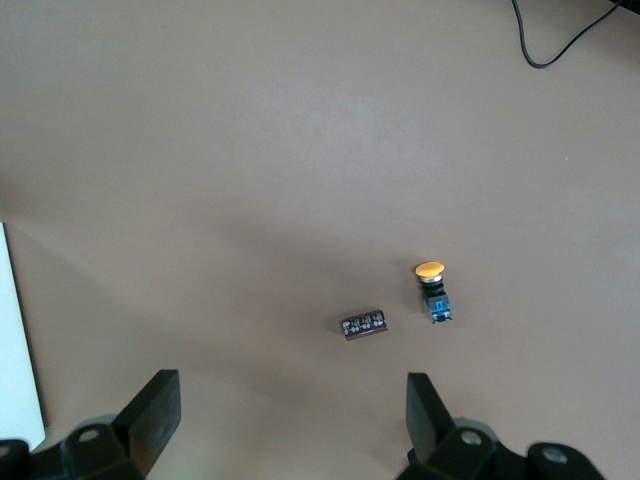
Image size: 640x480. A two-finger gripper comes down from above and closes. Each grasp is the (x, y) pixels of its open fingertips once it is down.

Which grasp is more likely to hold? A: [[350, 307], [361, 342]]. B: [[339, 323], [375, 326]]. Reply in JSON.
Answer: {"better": "A", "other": "finger_hits_object"}

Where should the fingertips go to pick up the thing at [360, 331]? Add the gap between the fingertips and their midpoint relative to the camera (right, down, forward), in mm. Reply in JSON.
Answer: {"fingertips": [[359, 308], [368, 337]], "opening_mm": 47, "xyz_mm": [61, 119, 567]}

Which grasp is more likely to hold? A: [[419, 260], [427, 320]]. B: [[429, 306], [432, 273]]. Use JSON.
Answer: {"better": "A", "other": "too_narrow"}

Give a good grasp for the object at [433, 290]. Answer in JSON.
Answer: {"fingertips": [[414, 294], [448, 284]]}

